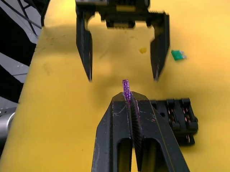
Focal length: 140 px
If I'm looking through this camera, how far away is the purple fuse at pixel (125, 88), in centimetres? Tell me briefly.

I'd estimate 10.5 centimetres.

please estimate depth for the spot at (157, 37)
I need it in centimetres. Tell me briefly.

Its depth is about 16.6 centimetres.

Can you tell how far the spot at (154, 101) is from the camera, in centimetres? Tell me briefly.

Its depth is about 14.1 centimetres.

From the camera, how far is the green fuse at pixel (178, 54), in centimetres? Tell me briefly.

Estimated at 20.2 centimetres.

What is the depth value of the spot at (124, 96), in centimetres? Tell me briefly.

9.0 centimetres, roughly.

